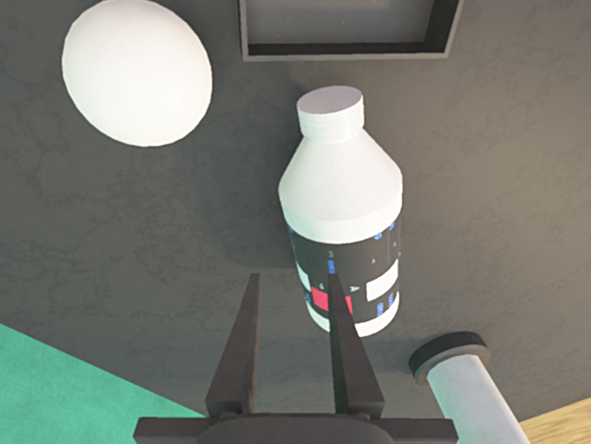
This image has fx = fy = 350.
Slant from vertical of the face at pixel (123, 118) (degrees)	74
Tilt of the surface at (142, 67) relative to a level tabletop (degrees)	24
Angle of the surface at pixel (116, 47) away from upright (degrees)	54
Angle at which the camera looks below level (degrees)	49
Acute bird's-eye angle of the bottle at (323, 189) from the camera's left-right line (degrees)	80
